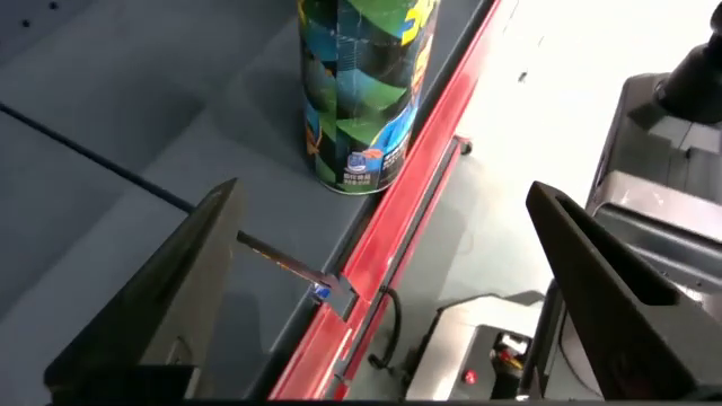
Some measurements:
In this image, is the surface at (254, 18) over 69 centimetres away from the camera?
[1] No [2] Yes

1

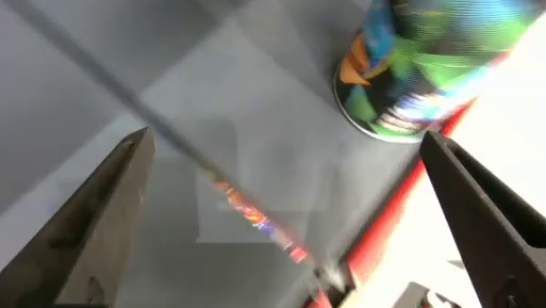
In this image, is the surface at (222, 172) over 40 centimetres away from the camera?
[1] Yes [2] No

2

